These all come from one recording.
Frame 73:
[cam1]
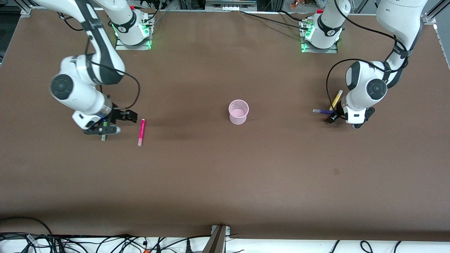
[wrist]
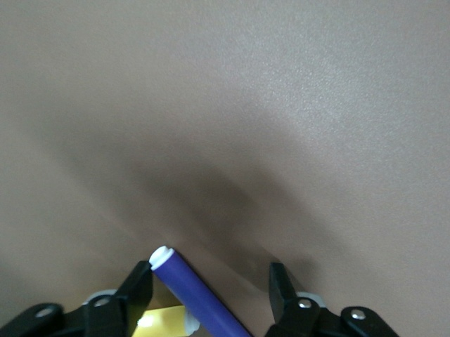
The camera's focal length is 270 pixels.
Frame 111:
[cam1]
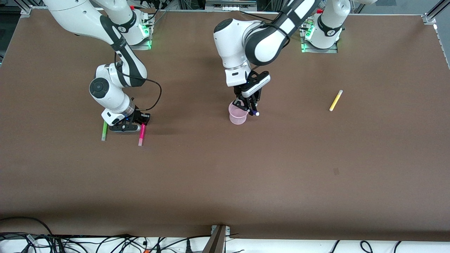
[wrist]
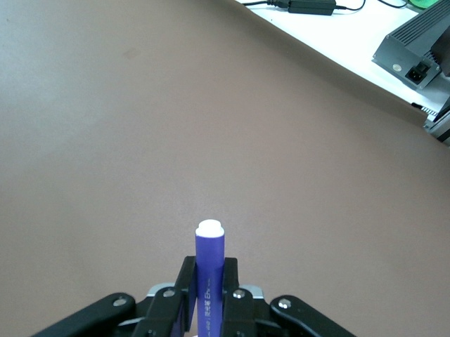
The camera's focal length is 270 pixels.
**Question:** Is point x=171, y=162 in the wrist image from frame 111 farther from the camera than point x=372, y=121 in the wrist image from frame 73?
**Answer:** yep

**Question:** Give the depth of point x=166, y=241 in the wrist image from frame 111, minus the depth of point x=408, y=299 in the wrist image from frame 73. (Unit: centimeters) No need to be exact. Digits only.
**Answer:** 20

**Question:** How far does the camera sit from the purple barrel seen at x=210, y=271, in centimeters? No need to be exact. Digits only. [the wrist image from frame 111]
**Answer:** 15

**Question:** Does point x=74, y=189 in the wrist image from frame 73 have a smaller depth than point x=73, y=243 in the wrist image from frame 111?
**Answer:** yep

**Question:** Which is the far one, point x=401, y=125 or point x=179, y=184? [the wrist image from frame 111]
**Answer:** point x=401, y=125

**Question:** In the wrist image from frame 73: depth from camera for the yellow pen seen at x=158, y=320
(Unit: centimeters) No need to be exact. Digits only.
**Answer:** 15

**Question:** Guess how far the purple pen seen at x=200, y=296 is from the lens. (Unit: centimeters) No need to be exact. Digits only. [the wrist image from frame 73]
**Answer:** 15

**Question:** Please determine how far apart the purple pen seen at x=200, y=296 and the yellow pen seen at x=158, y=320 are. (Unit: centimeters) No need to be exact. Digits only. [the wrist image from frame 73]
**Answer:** 3

